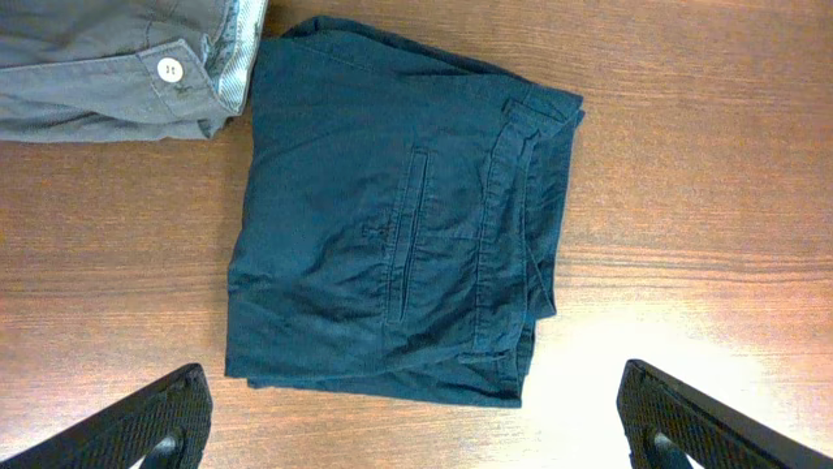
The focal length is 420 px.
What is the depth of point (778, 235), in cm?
42.0
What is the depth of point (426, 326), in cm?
32.7
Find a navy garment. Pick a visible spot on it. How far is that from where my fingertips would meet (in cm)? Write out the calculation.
Where the fingertips would meet: at (413, 385), depth ≈ 9.5 cm
Navy garment: at (395, 259), depth ≈ 32.6 cm
Ahead = object depth − fingertip depth = 32.6 − 9.5 = 23.1 cm
Right of the fingertips ≈ -1.7 cm
Down from the fingertips ≈ -1.5 cm
Distance = √(ahead² + right² + down²) = √(23.1² + (-1.7)² + (-1.5)²) = 23.2 cm
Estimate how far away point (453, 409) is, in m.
0.362
